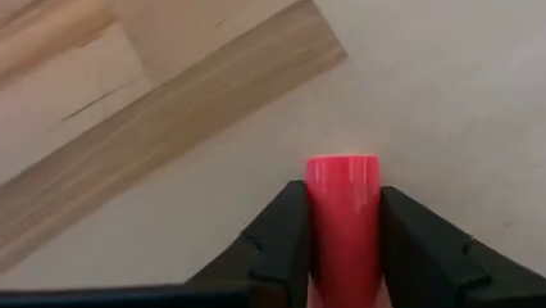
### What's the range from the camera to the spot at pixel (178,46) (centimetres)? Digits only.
11.6

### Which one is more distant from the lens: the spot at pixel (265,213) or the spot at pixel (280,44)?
spot at pixel (280,44)

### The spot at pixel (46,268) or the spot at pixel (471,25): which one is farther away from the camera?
spot at pixel (46,268)

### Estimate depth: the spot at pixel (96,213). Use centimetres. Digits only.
11.9

